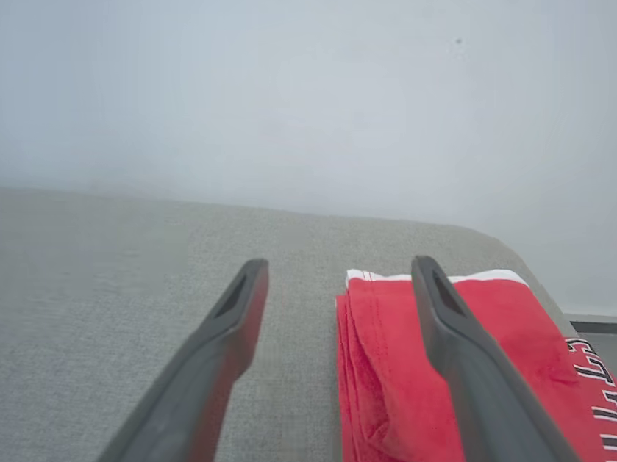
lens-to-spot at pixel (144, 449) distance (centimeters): 6
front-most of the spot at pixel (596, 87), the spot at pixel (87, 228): spot at pixel (87, 228)
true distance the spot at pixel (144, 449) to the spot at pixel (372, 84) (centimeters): 51
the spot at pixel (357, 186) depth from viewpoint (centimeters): 57
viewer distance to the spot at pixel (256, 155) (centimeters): 56
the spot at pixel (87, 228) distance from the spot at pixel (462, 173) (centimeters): 50
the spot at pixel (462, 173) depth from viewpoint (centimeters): 55
